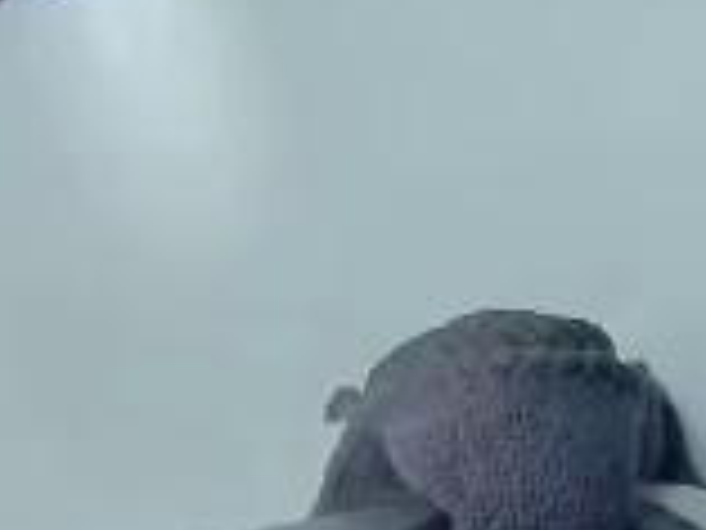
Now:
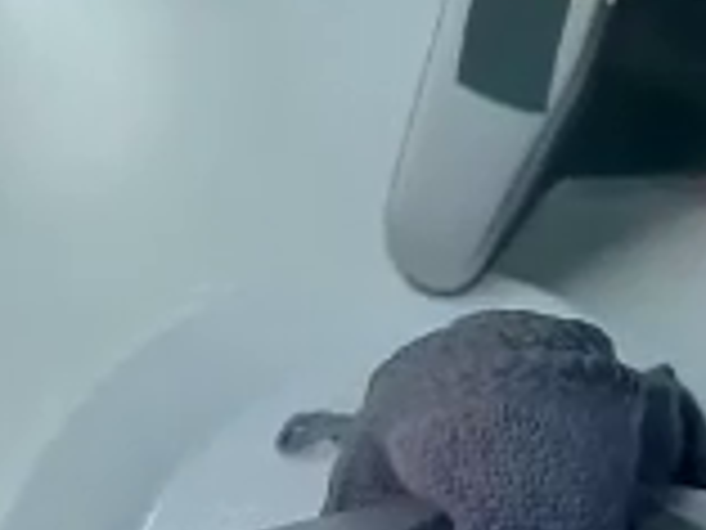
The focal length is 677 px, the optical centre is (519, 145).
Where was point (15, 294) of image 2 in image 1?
[271, 363]
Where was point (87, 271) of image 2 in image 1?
[356, 335]
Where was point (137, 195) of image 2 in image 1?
[392, 250]
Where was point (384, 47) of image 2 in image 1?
[618, 87]
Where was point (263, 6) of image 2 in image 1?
[471, 52]
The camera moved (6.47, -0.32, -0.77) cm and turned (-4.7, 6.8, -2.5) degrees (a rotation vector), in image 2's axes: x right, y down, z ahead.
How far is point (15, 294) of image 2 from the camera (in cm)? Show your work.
Same point in image 1: (271, 363)
Lens distortion: too large to triangulate
Depth: about 18.2 cm
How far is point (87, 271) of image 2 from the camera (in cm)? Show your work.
Same point in image 1: (356, 335)
Lens distortion: too large to triangulate
Depth: about 18.9 cm
